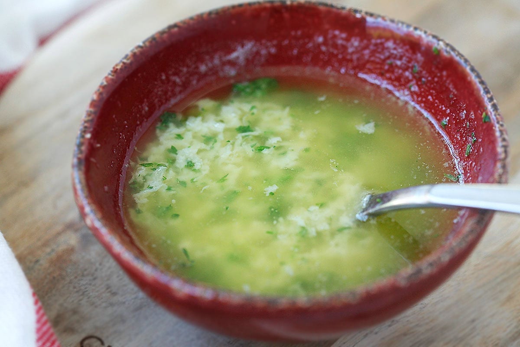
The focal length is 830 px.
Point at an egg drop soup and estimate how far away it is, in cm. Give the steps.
Pixel: (286, 187)
Endpoints: (125, 198), (455, 177)
Apparent size = √((455 - 125)² + (198 - 177)²) = 331 px
True size ≈ 9.8 cm
Distance from the camera = focal length × true size / apparent size = 830 × 9.8 / 331 = 24.6 cm
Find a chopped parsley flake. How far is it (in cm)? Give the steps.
Pixel: (255, 87)
Endpoints: (233, 90), (277, 83)
Apparent size = √((277 - 233)² + (90 - 83)²) = 45 px
True size ≈ 1.5 cm
Distance from the camera = focal length × true size / apparent size = 830 × 1.5 / 45 = 27.7 cm
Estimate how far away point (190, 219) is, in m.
0.238
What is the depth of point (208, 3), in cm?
32.5
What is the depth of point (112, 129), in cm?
24.4
